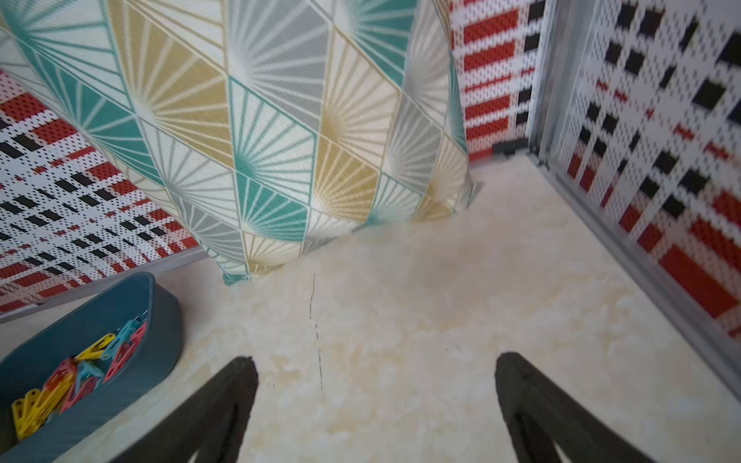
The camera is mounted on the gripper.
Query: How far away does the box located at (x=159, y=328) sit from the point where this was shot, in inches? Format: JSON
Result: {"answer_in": 13.6}
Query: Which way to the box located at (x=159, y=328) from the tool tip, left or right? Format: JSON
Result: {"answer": "left"}
